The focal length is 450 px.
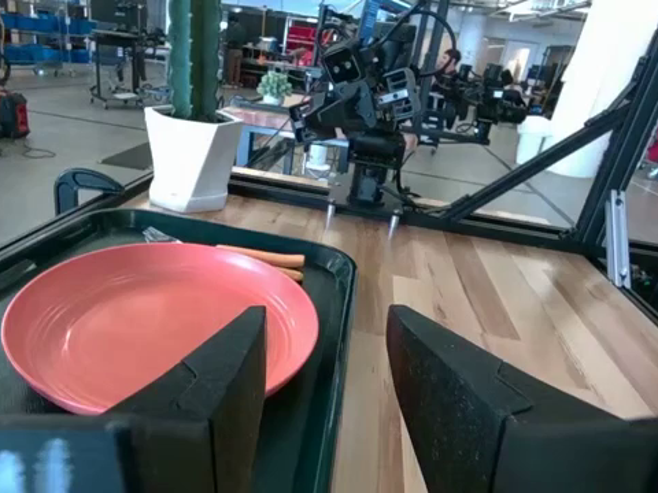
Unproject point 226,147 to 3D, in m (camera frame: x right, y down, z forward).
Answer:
(-0.153, -0.148, 0.651)

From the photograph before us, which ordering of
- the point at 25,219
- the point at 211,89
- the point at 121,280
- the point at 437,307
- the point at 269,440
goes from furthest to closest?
the point at 25,219
the point at 211,89
the point at 437,307
the point at 121,280
the point at 269,440

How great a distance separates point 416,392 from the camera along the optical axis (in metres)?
0.090

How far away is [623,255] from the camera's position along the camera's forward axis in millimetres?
675

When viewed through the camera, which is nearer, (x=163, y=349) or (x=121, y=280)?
(x=163, y=349)

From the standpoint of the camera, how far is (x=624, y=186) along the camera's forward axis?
2.308ft

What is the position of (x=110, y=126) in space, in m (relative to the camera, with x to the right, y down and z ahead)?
(-2.334, -1.279, 4.542)

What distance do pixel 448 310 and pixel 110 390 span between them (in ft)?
1.185

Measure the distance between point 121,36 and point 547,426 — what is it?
5379mm

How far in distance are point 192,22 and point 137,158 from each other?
11.304 ft

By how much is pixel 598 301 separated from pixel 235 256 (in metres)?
0.464

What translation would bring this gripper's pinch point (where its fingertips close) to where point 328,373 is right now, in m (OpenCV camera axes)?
(-0.002, 0.085, 0.259)

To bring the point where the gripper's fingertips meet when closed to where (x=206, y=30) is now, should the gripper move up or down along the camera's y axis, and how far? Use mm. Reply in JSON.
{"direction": "up", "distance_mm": 306}

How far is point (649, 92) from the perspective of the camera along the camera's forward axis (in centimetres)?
65.7

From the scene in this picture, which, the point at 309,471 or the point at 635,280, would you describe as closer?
the point at 309,471

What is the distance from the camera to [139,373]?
32.9cm

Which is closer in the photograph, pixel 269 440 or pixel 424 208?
pixel 269 440

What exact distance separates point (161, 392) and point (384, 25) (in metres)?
0.641

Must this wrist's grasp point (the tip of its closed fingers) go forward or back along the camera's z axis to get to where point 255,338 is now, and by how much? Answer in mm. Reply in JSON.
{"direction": "back", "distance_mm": 25}

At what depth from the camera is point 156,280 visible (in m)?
0.450

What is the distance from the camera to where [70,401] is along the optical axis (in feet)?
0.832

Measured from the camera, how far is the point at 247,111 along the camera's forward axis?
5.719 ft

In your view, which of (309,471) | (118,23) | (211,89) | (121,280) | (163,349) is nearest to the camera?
(309,471)

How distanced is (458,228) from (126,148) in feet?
12.532

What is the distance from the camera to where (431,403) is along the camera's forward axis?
0.083 metres

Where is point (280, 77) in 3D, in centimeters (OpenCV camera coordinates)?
(-22.5, -76.7, 200.3)

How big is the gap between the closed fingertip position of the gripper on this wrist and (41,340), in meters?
0.315
